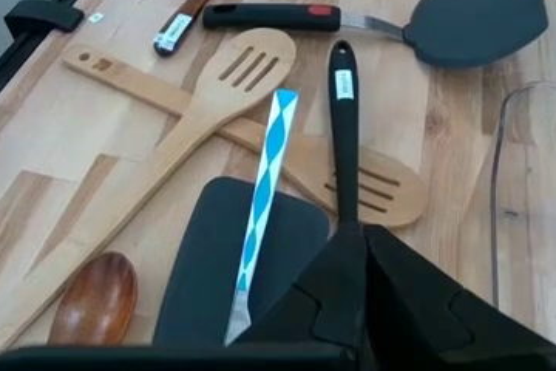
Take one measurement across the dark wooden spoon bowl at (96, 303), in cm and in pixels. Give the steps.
Real size ≈ 3.9 cm
Edge pixels: (65, 292), (131, 314)
Size in the image = sqrt((131 - 65)^2 + (314 - 292)^2) = 70 px
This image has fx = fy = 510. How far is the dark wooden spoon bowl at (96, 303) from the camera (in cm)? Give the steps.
Depth = focal length * real size / size in the image = 510 * 3.9 / 70 = 28.4 cm
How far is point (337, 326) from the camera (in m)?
0.063
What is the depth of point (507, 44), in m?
0.378
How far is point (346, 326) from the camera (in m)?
0.063
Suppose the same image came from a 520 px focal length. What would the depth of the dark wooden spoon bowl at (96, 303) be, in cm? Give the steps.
Depth = focal length * real size / size in the image = 520 * 3.9 / 70 = 29.0 cm
